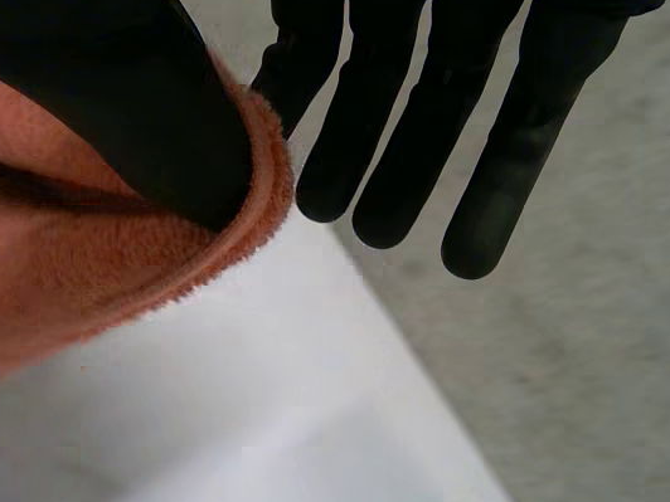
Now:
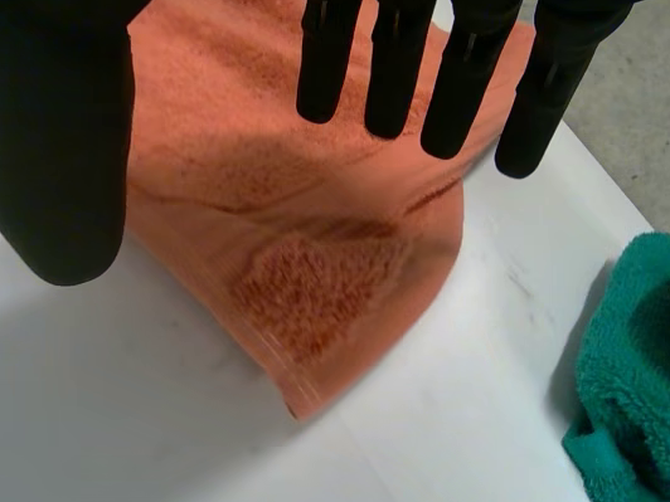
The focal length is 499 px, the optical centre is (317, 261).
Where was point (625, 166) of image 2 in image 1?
[454, 391]
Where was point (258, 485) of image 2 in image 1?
out of view
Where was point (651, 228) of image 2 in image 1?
[472, 446]
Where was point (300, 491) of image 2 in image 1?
out of view
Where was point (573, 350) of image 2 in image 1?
out of view
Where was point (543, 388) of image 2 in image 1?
out of view
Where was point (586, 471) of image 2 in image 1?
out of view
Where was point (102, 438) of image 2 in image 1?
out of view
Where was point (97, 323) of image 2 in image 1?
out of view
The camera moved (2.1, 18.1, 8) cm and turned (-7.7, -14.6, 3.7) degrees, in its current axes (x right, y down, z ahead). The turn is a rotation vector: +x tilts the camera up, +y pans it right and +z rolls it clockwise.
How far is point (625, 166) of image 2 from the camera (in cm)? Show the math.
In image 1: (454, 391)
Lens distortion: small
Without the rotation = (454, 391) rotated by (7.7, 14.6, -3.7) degrees = (606, 317)
Disparity in y = 317 - 166 = 151 px
Pixels from centre = 317 - 261 = 56 px
Depth = (focal length × move down - pixels from centre × move ahead) / disparity = (499 × 18.1 - 56 × 8) / 151 = (9031.9 - 448) / 151 = 8583.9 / 151 = 56.8 cm
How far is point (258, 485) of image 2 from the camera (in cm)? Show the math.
In image 1: out of view, so can't triangulate
Depth ≈ 12.7 cm
